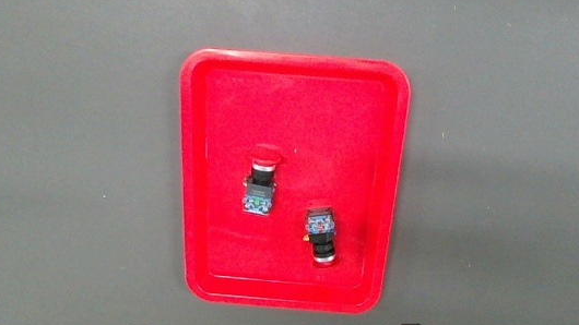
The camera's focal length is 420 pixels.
Operator: the red tray broader than 20 inches
True or false?
Robot: False.
Operator: Distance of the red tray from the lens? In inches, please. Round it. Say it as you would aloud.
Robot: Twenty inches.
